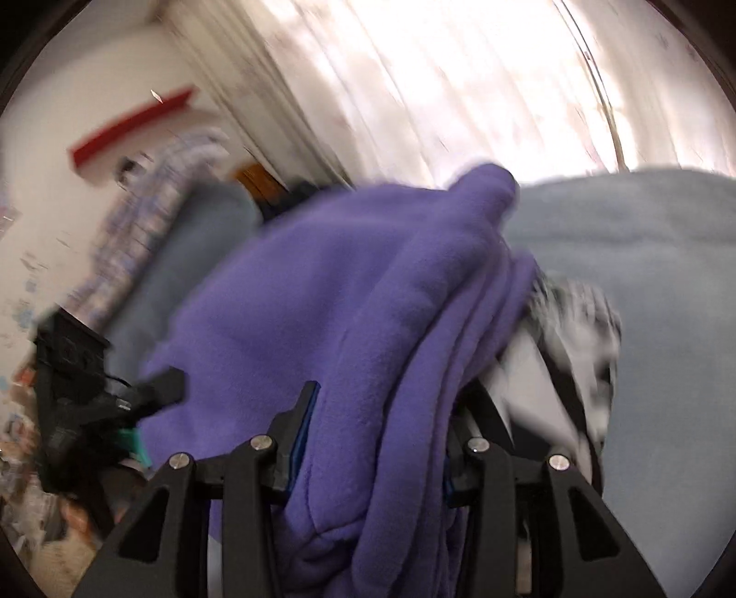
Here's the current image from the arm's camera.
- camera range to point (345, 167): 104 cm
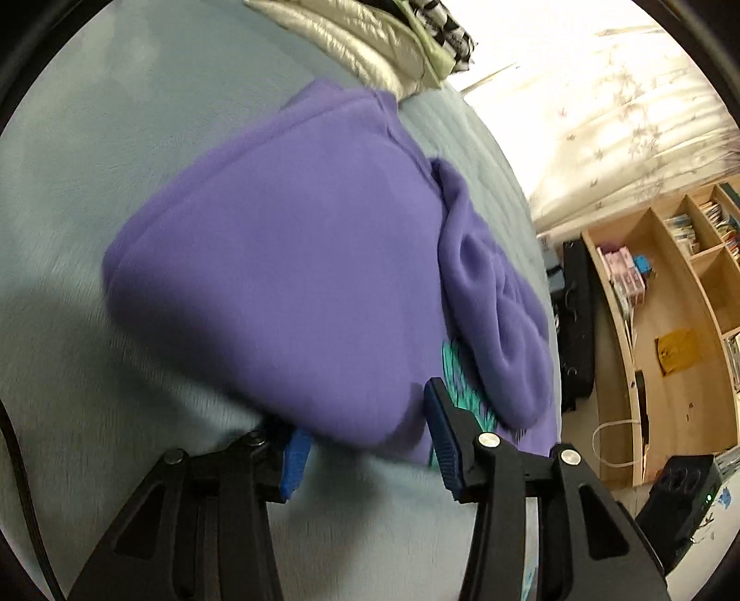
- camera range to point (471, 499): 6 cm
